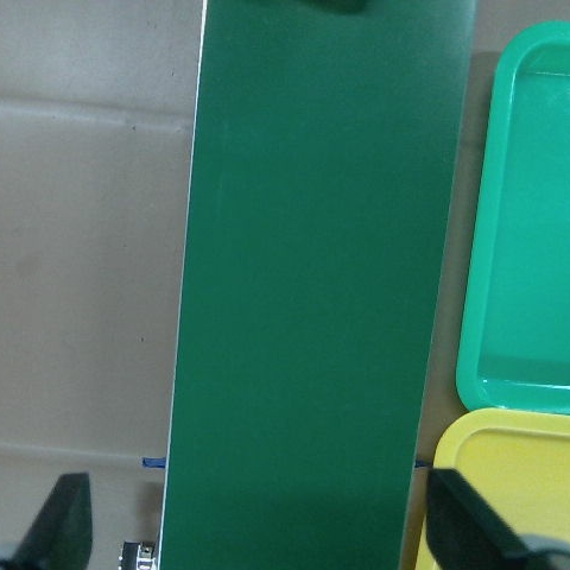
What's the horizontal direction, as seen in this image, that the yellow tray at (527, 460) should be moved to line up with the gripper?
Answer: left
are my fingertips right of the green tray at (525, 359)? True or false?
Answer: false
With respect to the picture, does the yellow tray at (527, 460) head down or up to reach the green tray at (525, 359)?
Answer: up
